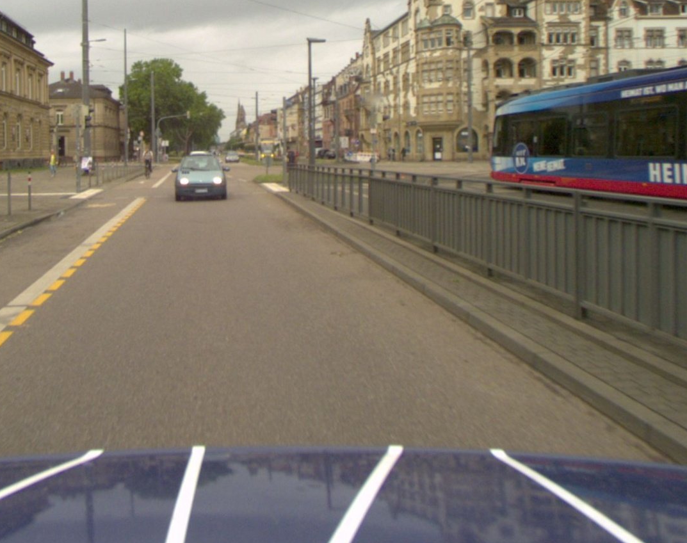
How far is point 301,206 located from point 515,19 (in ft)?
200

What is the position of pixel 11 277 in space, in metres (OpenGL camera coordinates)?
(-4.68, -0.17, -7.57)

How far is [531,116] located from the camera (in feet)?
68.2

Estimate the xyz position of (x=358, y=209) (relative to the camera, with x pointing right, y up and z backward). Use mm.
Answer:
(181, 1149, -11049)

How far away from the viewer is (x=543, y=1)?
65.7m

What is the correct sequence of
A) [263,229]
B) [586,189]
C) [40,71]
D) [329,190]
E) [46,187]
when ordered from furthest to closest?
[40,71] > [46,187] > [586,189] > [329,190] > [263,229]

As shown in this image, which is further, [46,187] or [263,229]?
[46,187]

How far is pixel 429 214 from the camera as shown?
25.2ft

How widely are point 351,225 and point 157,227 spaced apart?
416 centimetres

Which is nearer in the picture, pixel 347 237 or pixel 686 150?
pixel 347 237

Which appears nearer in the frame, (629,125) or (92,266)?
(92,266)

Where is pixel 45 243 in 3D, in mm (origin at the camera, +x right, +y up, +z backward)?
(-5624, 417, -10186)

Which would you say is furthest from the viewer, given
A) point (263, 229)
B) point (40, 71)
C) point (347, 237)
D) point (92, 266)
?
point (40, 71)

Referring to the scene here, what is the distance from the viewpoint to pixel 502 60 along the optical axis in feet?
217

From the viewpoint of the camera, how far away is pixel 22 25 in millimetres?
41878

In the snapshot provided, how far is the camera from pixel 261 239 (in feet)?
36.0

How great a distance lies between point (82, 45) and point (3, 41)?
9064 millimetres

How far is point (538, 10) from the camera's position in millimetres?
66309

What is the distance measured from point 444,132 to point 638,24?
24365mm

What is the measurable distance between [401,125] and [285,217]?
66891 millimetres

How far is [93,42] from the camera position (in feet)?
107

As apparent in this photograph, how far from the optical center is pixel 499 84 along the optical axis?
66539mm

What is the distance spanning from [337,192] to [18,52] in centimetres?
3951
